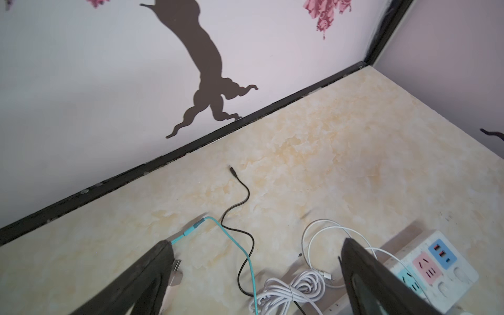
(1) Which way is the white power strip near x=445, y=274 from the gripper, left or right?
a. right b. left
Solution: a.
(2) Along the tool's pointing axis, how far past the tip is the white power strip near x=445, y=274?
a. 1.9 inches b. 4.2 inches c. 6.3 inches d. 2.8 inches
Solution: b.
